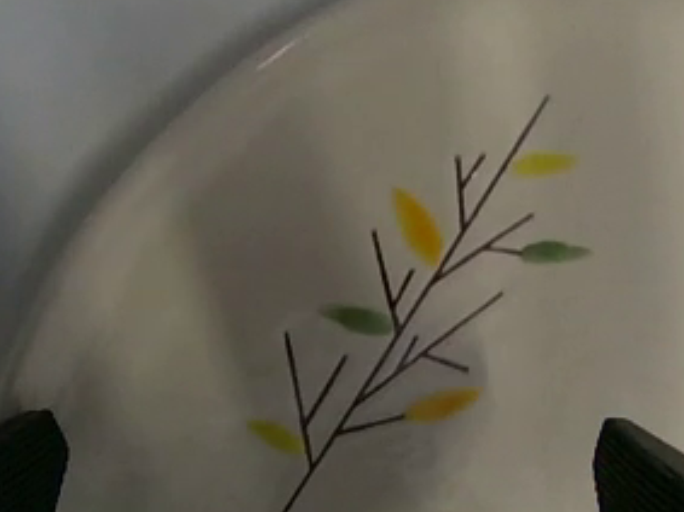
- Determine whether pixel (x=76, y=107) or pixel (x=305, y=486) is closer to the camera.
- pixel (x=76, y=107)
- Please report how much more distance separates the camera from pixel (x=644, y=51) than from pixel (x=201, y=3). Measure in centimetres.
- ~2.8 cm
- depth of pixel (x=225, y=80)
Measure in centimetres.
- ~14.0 cm
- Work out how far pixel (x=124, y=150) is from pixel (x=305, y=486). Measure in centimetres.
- ~7.2 cm
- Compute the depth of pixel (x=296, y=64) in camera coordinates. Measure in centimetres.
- ~14.2 cm
